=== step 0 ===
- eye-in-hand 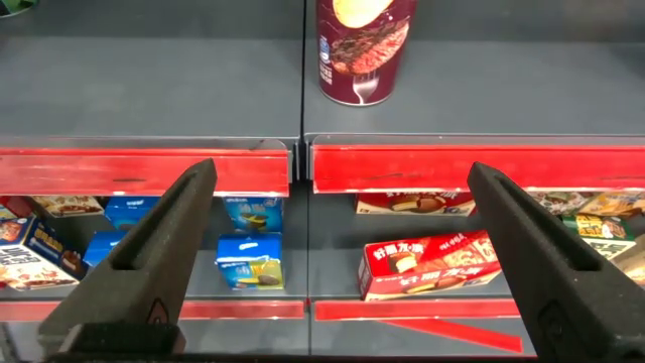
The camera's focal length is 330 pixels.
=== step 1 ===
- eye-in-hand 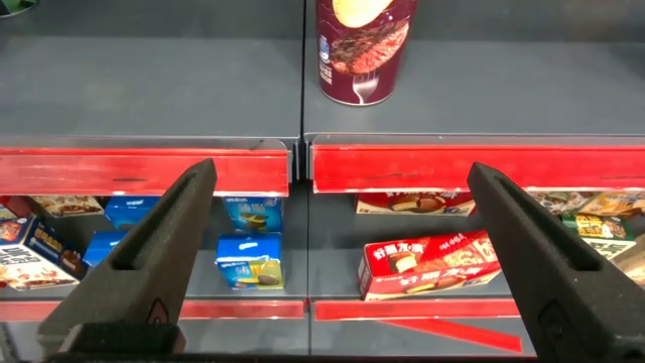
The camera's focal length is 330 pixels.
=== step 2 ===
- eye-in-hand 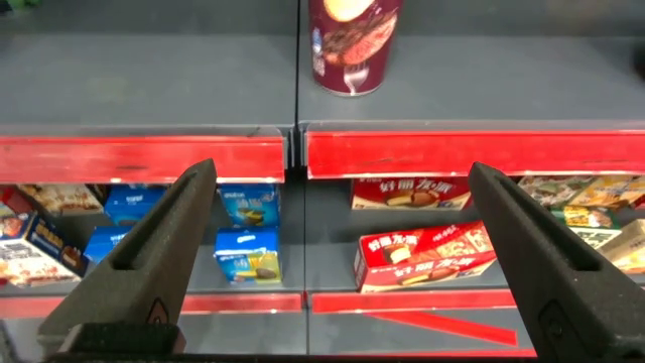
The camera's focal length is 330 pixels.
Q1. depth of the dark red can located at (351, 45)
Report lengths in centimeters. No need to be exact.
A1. The dark red can located at (351, 45) sits about 27 centimetres away.

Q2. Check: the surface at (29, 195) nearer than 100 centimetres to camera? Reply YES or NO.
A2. YES

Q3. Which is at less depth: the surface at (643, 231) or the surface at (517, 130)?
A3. The nearer one is the surface at (517, 130).

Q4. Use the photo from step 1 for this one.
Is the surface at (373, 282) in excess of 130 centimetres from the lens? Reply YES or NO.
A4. NO

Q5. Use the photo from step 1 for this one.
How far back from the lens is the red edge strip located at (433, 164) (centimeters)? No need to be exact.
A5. The red edge strip located at (433, 164) sits about 29 centimetres away.

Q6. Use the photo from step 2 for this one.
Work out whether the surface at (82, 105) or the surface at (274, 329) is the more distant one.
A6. The more distant is the surface at (274, 329).

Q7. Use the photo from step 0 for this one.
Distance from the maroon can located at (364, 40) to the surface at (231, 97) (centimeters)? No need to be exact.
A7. I'd say 13 centimetres.

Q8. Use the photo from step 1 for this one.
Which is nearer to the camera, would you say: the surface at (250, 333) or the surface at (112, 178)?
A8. The surface at (112, 178) is closest.

